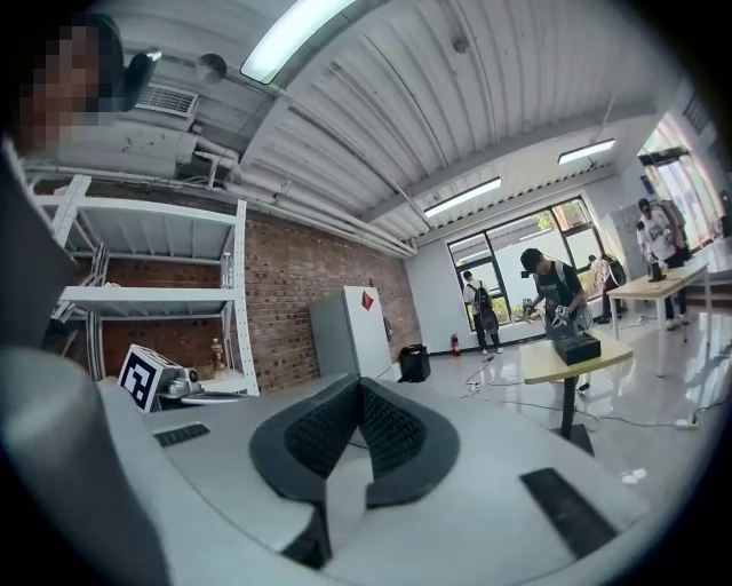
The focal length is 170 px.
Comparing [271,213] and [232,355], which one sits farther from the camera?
[271,213]

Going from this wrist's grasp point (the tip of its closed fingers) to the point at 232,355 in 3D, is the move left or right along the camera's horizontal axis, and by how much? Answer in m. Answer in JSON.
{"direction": "left", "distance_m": 1.018}

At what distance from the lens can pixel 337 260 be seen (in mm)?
2438

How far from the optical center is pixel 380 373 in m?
1.507

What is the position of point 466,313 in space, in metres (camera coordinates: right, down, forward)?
(2.158, 0.402, 3.343)

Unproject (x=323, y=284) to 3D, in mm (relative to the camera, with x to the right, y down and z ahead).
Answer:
(-478, -114, 2102)

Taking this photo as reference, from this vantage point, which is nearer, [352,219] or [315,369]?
[315,369]

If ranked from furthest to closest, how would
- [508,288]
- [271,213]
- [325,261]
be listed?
[508,288] → [325,261] → [271,213]

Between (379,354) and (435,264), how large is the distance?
116.47 inches

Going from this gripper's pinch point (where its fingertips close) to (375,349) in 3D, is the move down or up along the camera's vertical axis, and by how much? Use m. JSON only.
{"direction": "down", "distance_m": 0.456}

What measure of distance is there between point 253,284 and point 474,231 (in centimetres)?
418.8

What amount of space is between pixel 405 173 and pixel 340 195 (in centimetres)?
94.5

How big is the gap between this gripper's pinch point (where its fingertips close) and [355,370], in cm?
135.0

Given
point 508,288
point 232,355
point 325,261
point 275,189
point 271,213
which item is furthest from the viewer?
point 508,288

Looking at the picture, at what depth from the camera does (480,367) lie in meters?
2.153

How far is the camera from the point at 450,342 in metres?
3.440

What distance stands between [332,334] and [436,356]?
2.873 m

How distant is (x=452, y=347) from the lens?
3280 mm

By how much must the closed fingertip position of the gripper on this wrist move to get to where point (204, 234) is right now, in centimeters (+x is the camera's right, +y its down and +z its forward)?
(-107.1, -46.0, 81.5)

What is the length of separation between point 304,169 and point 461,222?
3.250m

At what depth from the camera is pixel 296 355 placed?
1.573 metres

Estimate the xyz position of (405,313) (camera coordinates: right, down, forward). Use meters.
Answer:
(0.862, 0.387, 3.458)

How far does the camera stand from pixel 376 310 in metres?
1.741

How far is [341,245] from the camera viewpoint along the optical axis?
8.561 ft

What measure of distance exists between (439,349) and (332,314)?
2971 millimetres

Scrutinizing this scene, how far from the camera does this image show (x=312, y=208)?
2.038 m

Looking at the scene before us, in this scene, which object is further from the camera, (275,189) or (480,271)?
(480,271)
